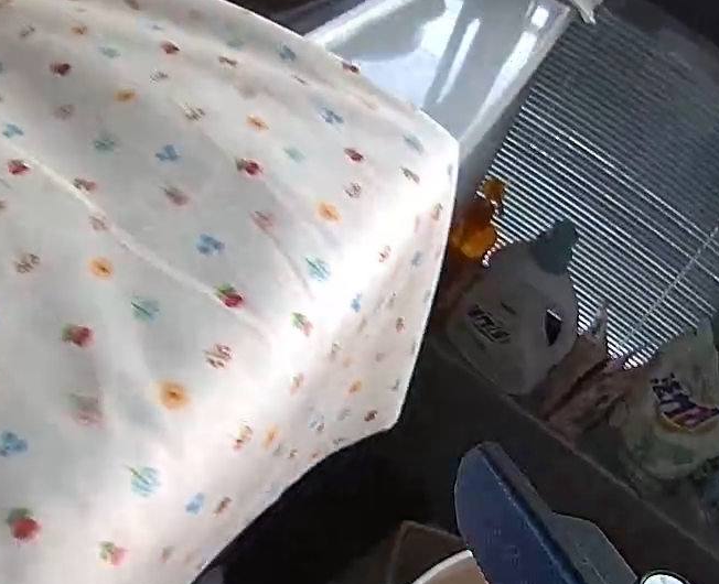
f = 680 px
Prompt: The surface at (558, 347) or the surface at (361, 95): which one is nearer the camera?
Response: surface at (361, 95)

Prompt: Which is more close to camera, the surface at (73, 318) or the surface at (641, 333)?
Response: surface at (73, 318)

Prompt: So how far is the surface at (73, 318) from the surface at (558, 347) (inches)? Roughly is fine.
Response: 32

Prompt: How far from the camera would you say the surface at (699, 252) is (inches)? Roughly is fine.
Response: 33

